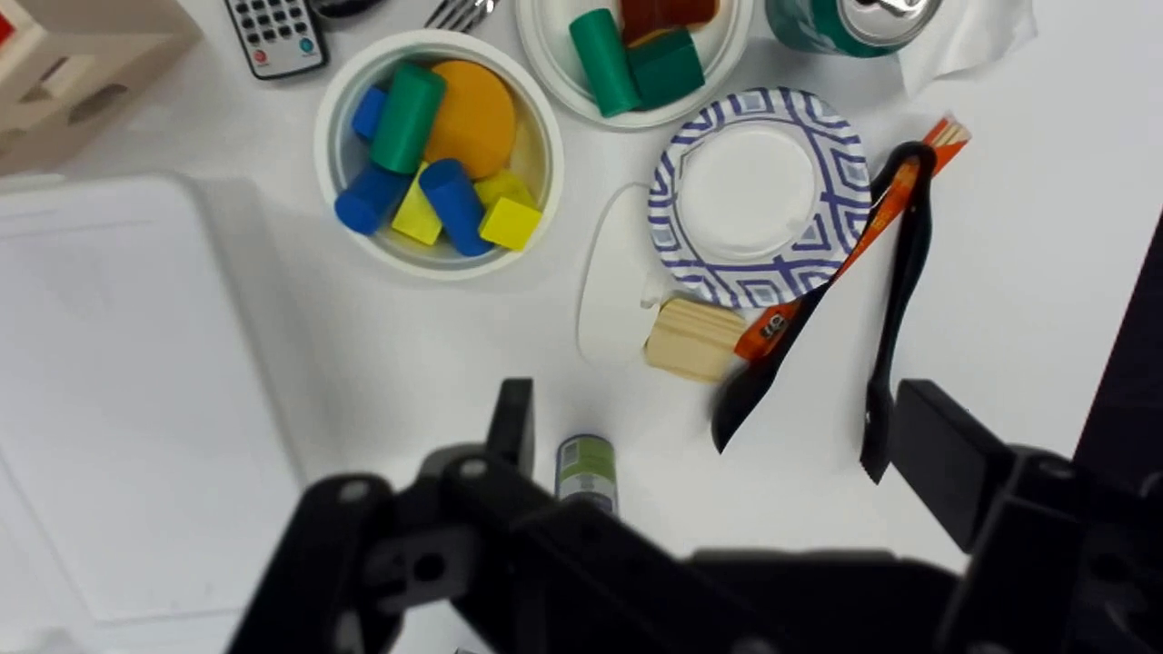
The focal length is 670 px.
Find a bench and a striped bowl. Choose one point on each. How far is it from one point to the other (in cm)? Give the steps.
Bench: pixel (436, 335), depth ~ 52.9 cm
Striped bowl: pixel (759, 194), depth ~ 48.3 cm
Difference across the image ~ 26.5 cm
Depth difference = 52.9 - 48.3 = 4.6 cm
Straight-line distance = sqrt(difference across the image**2 + depth difference**2) = sqrt(26.5**2 + 4.6**2) = 26.9 cm
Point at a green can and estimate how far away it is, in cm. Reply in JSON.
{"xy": [813, 29], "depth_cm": 36.0}
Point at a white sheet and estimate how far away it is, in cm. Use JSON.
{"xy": [977, 41], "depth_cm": 42.5}
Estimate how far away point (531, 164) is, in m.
0.434
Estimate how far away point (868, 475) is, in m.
0.590
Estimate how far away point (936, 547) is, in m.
0.625
